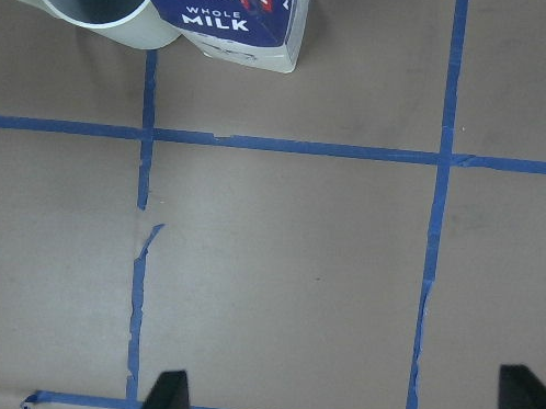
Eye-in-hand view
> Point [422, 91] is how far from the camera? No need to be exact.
40 cm
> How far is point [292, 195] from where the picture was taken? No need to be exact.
42 cm
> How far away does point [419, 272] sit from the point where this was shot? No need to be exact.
42 cm
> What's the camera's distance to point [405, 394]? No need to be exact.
43 cm
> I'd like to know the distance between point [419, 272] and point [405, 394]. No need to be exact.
11 cm
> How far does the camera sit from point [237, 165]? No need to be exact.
42 cm
